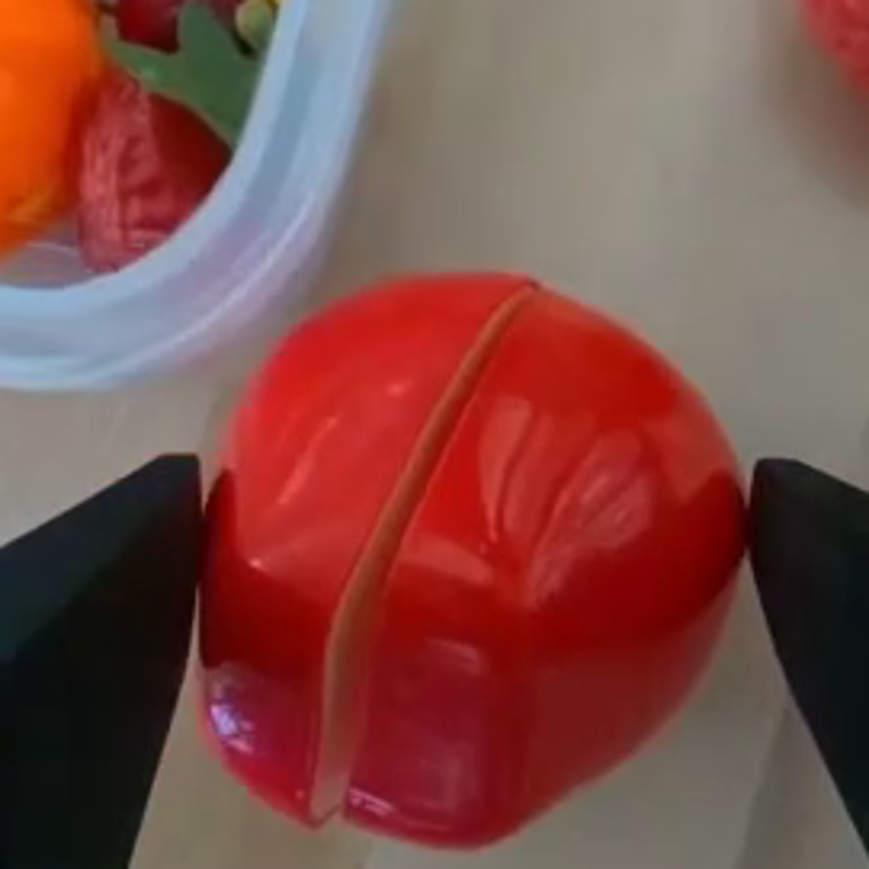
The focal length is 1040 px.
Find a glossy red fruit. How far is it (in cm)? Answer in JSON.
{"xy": [479, 514], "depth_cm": 9.5}
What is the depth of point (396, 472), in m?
0.096
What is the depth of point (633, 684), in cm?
10.1
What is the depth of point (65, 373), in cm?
8.4
